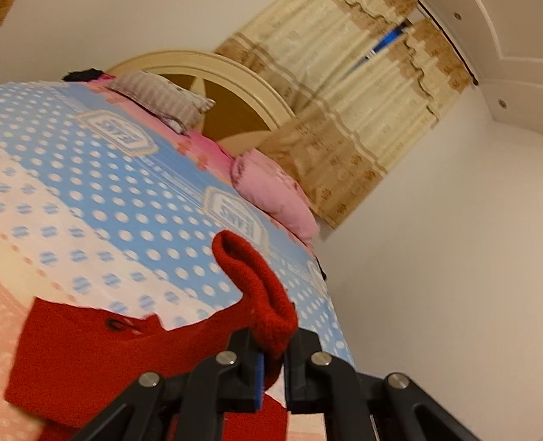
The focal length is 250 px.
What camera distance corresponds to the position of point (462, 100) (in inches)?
58.26

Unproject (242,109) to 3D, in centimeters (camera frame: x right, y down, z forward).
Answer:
(-18.3, -70.4, 147.9)

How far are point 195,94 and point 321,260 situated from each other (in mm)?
1561

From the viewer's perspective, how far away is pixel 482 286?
1.070 m

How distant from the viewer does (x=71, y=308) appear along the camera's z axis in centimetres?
23.3

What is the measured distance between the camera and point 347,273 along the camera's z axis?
210.1 cm

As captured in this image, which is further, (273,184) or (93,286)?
(273,184)

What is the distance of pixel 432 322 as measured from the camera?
4.027 ft

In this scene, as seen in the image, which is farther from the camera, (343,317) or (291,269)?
(343,317)

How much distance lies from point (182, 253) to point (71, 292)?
27.7 centimetres

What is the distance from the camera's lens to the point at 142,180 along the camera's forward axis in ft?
2.029

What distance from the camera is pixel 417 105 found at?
1525 millimetres

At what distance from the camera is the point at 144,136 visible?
85.2 centimetres

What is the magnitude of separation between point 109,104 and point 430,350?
82.90 inches

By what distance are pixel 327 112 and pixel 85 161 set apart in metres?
1.420

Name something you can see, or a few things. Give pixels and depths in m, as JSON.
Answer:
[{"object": "white wall", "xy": [466, 273], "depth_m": 1.219}, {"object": "cream headboard", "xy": [215, 73], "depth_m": 1.367}]

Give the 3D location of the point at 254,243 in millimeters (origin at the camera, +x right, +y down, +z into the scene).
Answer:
(-57, 77, 834)

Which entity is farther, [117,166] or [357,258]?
[357,258]
